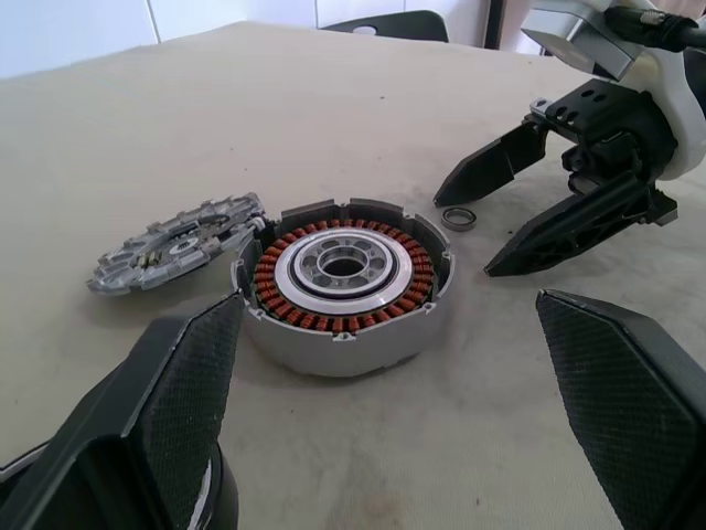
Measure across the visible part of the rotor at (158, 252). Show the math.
Real span: about 8.6 cm
Edge pixels: (87, 284), (263, 207)
Span in pixels = sqrt((263 - 87)^2 + (284 - 207)^2) = 192 px
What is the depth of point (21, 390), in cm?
17.2
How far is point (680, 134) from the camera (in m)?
0.188
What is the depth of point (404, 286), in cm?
17.5
